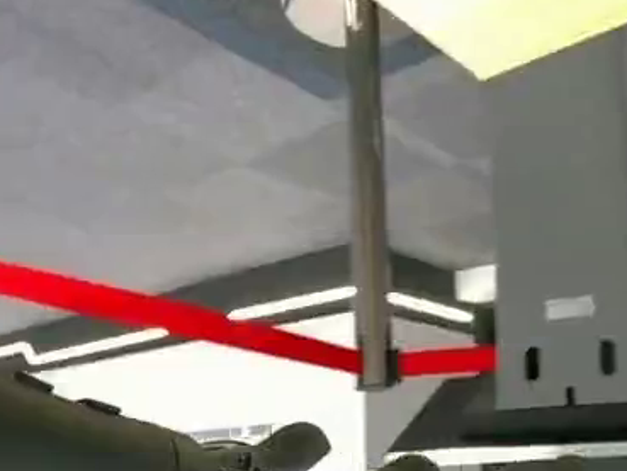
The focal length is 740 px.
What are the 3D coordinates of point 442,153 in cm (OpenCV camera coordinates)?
(44.1, -27.5, 248.5)

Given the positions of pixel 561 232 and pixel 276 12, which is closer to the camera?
pixel 561 232

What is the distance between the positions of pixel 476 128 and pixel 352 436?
1504mm

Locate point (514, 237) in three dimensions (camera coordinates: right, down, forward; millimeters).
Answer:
(292, 2, 1045)

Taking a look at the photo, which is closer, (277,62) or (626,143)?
(626,143)

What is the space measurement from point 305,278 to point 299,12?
1847 mm

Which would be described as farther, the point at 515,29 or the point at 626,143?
the point at 626,143

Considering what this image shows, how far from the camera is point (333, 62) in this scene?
6.547 ft

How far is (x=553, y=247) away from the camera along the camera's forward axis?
1.009 m

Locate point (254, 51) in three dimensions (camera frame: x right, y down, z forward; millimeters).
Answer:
(-145, -470, 1971)

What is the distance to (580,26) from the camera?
529 millimetres

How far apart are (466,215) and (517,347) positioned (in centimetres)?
210.7

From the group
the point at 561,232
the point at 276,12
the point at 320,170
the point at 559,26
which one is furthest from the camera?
the point at 320,170

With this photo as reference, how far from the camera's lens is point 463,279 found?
12.496 feet

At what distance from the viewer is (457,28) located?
53.3 cm

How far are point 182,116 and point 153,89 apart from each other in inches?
6.45

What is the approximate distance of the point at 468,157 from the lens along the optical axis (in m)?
2.526

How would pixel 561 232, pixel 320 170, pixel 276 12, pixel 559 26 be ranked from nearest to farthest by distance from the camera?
1. pixel 559 26
2. pixel 561 232
3. pixel 276 12
4. pixel 320 170

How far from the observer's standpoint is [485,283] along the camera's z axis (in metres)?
3.765

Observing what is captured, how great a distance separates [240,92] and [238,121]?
165 millimetres

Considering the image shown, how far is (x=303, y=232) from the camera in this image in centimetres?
320.6

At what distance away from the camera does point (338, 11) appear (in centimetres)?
177.6

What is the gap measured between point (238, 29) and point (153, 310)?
100.2 centimetres
